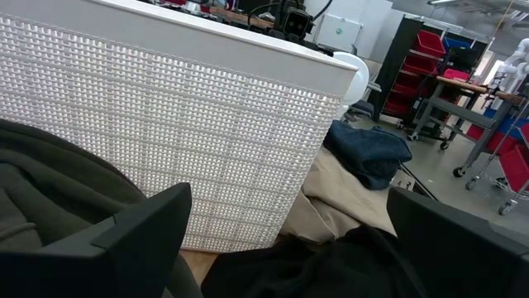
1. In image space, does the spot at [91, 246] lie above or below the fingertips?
below
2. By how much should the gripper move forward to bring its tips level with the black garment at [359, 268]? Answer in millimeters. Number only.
76
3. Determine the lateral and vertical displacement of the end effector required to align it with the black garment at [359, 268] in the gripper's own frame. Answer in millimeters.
66 to the right and 112 down
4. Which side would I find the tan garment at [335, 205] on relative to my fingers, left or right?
right
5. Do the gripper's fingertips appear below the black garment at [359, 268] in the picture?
no
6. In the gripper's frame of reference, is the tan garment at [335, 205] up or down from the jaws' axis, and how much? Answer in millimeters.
116 down
